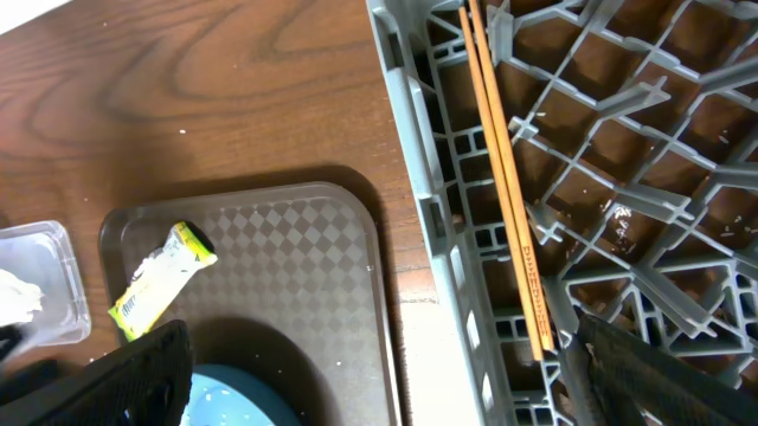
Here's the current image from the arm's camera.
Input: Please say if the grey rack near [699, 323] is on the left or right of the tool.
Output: Right
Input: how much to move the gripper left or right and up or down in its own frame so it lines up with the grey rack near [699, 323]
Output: 14.2 cm to the right, 4.3 cm down
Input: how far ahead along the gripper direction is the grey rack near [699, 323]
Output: 6.1 cm
